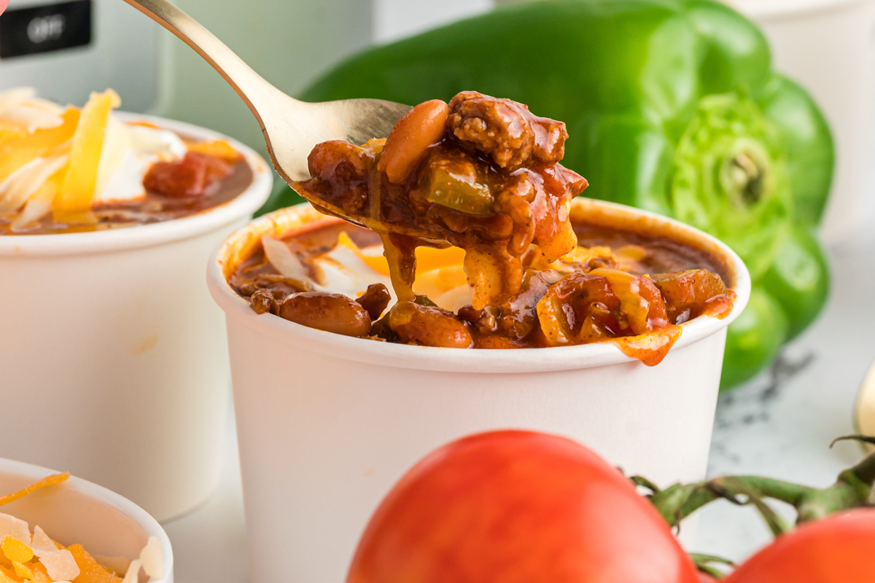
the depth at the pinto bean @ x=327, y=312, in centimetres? 26.3 centimetres
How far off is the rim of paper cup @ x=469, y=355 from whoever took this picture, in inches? 9.9 inches
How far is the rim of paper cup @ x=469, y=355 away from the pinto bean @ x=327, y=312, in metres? 0.029 metres
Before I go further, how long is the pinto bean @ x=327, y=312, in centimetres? 1.6 centimetres
